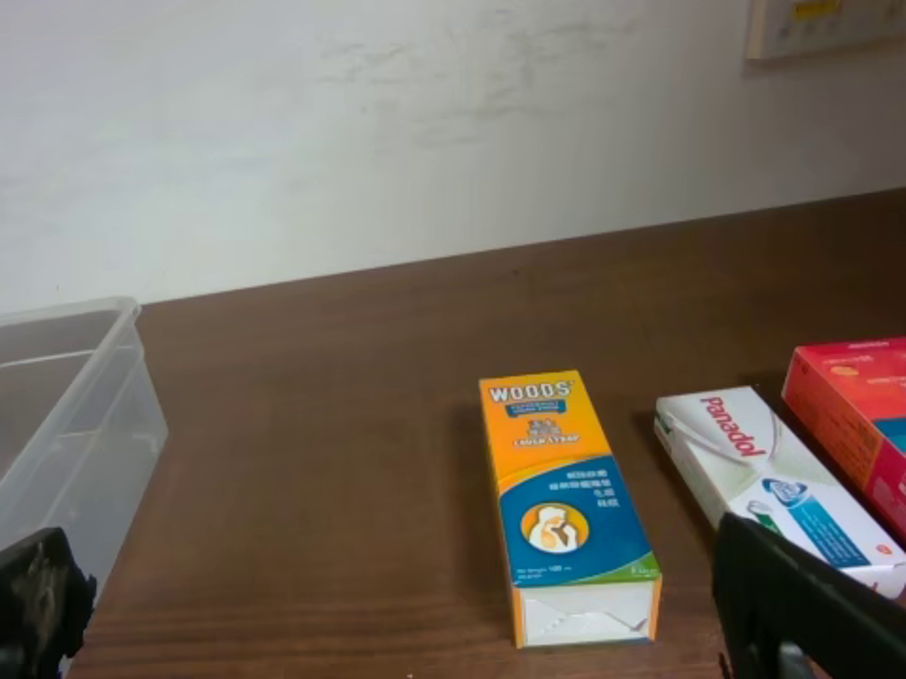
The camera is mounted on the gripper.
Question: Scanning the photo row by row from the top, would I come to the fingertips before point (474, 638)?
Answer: Yes.

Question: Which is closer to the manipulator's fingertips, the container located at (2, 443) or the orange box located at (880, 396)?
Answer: The orange box.

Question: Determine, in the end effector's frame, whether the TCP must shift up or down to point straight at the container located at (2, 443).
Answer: Down.

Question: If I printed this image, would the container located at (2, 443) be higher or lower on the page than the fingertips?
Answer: Higher.

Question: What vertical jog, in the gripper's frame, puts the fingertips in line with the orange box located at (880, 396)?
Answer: 7.6 cm down.

